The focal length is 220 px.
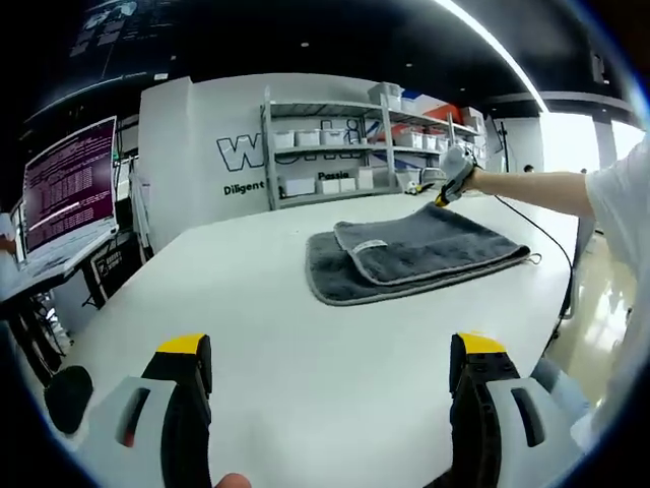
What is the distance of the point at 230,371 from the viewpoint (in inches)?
5.98

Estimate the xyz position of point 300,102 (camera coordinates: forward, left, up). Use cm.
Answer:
(206.0, 33.1, 160.4)

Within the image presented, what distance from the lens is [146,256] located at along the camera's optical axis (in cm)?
186.9

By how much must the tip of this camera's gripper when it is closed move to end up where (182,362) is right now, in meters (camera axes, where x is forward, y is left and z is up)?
(-0.056, 0.062, -0.002)

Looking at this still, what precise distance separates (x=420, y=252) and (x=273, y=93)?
3110 millimetres

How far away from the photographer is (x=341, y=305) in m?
0.246

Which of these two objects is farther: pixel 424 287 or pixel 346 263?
pixel 346 263

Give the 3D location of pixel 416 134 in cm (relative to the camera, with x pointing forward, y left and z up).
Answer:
(280.1, -134.0, 165.8)

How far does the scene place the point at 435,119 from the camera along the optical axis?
2893mm

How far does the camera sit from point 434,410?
0.100 metres

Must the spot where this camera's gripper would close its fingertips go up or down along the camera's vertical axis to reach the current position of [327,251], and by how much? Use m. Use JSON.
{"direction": "up", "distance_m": 0.035}

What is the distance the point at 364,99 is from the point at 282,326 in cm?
376.8

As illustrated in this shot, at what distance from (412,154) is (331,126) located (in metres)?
1.640

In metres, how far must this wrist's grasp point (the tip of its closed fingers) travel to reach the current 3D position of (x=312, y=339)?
0.082

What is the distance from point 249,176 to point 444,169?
2.597 m

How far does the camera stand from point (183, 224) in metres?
2.261

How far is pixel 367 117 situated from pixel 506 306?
3.500 metres

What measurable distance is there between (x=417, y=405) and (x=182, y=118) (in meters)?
3.127

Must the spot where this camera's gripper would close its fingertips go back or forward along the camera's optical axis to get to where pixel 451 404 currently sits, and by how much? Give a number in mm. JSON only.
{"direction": "back", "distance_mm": 24}

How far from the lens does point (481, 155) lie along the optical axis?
371.3 cm

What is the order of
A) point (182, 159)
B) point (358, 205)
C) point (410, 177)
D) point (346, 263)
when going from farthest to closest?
point (410, 177), point (182, 159), point (358, 205), point (346, 263)

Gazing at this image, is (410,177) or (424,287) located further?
(410,177)

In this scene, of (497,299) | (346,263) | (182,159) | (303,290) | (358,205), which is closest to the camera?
(497,299)

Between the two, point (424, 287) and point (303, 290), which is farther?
point (303, 290)

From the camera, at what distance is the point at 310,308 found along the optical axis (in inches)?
9.69

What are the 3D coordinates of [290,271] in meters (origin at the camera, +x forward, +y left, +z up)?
(0.354, 0.064, -0.048)

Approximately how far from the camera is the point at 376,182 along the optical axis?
3.034 meters
